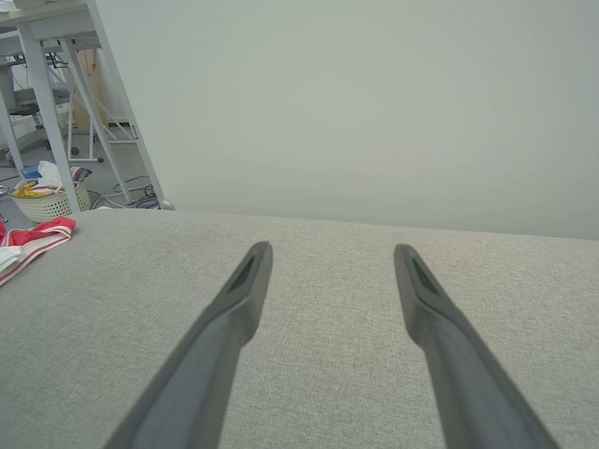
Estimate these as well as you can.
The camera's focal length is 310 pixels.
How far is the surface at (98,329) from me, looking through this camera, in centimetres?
It's about 32.4cm away.

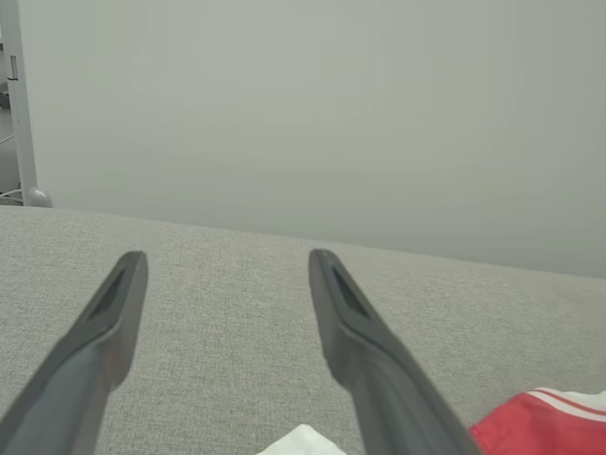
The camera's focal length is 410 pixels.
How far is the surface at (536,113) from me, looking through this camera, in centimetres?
It's about 62.9cm away.

